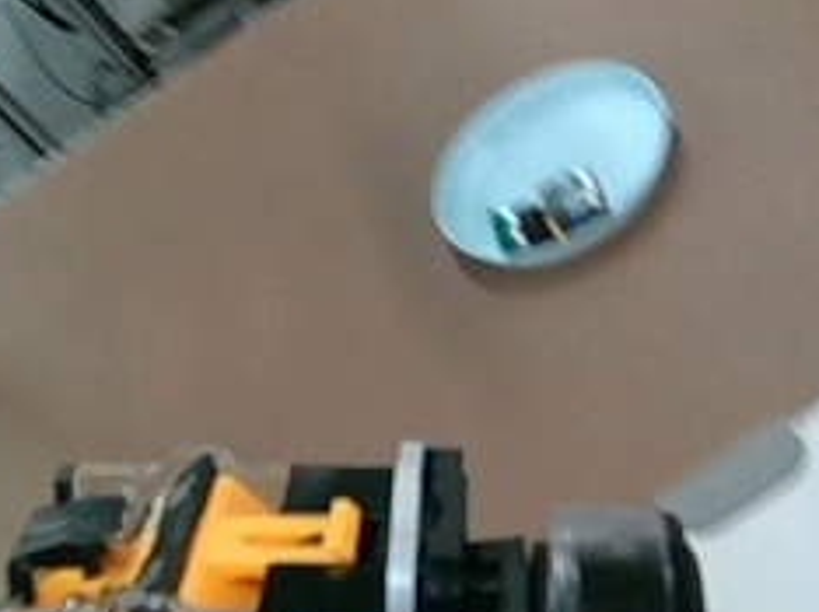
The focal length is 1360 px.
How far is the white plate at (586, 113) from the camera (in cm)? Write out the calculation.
Real size ≈ 18.4 cm
Opposite edges: (438, 224), (667, 109)
Size in pixels = √((667 − 438)² + (224 − 109)²) = 256 px
Distance = focal length × real size / size in pixels = 1360 × 18.4 / 256 = 97.7 cm
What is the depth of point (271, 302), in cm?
105.2
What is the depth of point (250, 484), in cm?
13.8
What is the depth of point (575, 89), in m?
1.017
